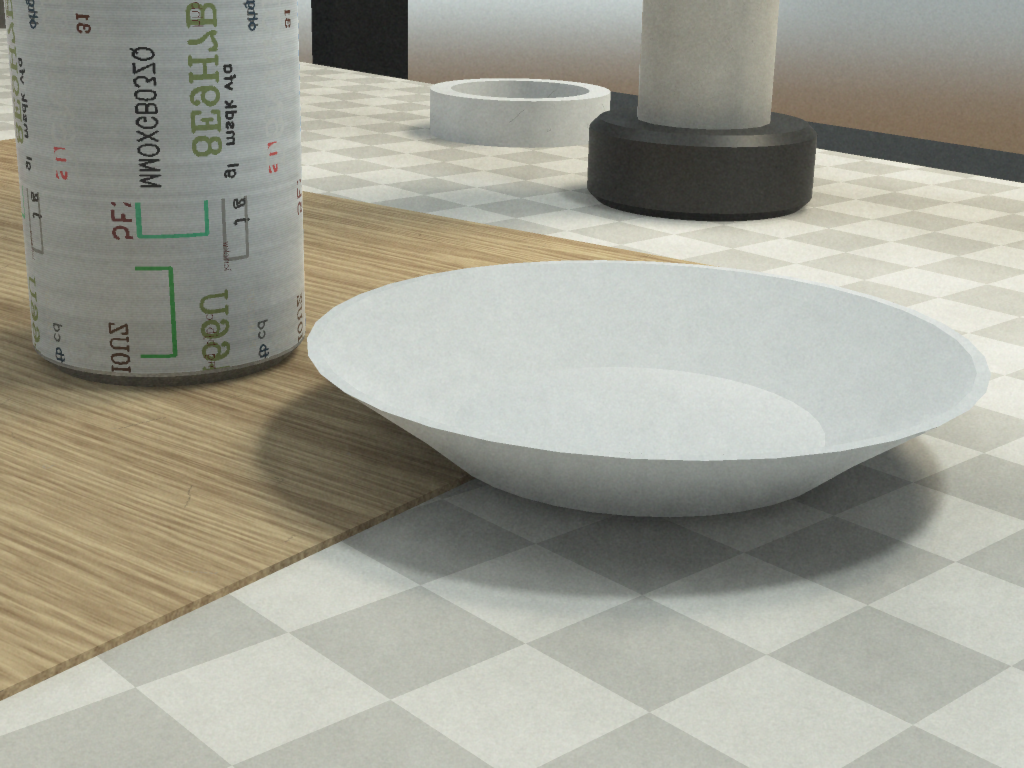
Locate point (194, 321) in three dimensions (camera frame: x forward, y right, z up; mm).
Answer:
(375, -81, 16)

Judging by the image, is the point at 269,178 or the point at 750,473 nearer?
the point at 750,473

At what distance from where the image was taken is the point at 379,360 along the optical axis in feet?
1.17

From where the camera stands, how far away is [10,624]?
258 millimetres

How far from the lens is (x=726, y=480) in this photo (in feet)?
0.94

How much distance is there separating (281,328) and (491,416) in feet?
0.24

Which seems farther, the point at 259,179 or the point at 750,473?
the point at 259,179

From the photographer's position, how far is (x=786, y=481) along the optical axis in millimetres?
295

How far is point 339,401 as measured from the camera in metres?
0.37

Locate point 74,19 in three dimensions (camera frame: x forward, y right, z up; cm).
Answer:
(35.0, -10.4, 8.7)

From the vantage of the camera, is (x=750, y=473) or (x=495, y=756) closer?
(x=495, y=756)

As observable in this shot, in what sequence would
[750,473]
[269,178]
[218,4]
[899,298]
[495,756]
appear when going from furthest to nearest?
[899,298]
[269,178]
[218,4]
[750,473]
[495,756]

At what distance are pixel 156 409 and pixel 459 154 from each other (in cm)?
40.1

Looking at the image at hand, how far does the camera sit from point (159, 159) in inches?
14.16

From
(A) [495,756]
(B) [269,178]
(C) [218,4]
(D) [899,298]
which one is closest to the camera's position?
(A) [495,756]

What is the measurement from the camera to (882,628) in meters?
0.27

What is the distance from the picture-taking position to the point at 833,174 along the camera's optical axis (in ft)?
2.33

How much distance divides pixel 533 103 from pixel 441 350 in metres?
0.41

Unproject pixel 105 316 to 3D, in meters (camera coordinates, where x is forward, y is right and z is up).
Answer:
(0.372, -0.103, 0.017)

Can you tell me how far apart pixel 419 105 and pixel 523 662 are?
2.284ft

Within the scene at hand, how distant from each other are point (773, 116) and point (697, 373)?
0.947ft

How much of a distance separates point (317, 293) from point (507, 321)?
0.10 meters

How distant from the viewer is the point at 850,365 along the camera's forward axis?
370 millimetres
